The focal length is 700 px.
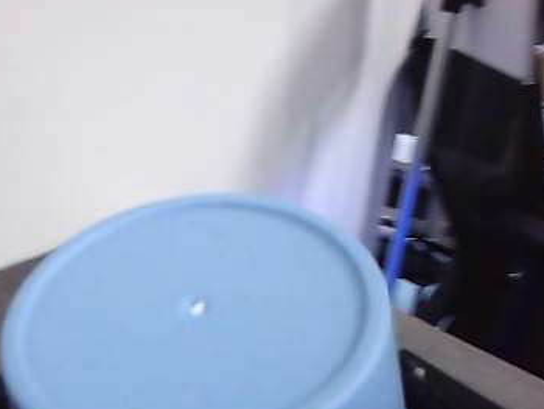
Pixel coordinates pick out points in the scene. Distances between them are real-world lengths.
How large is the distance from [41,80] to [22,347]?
698mm

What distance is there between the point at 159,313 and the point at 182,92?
842mm

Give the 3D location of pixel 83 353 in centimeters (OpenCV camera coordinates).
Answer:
(-2.4, 1.9, 8.9)

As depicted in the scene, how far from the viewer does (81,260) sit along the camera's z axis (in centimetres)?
10.3

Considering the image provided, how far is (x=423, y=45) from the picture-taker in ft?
4.39

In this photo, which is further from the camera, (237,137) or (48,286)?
(237,137)

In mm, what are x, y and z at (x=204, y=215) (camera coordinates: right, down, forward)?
(-11, 2, 111)

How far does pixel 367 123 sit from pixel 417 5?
8.89 inches

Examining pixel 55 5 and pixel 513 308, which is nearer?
pixel 55 5

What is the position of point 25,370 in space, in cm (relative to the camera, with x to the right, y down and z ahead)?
(-3.1, 2.1, 8.8)

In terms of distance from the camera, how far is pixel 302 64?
3.616 feet

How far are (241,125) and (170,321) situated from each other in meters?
0.95

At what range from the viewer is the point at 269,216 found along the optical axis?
0.11 metres

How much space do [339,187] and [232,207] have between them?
123.6cm

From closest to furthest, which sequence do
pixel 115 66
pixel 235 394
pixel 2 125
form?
pixel 235 394 < pixel 2 125 < pixel 115 66

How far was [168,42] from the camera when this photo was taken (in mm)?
866

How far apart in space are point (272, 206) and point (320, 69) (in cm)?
105.8

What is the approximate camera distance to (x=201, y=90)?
94.1 cm

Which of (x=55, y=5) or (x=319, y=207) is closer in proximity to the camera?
(x=55, y=5)

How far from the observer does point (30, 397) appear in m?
0.09

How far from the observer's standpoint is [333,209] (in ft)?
4.42

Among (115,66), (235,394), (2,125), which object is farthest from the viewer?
(115,66)

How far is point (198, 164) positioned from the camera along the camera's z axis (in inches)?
38.89
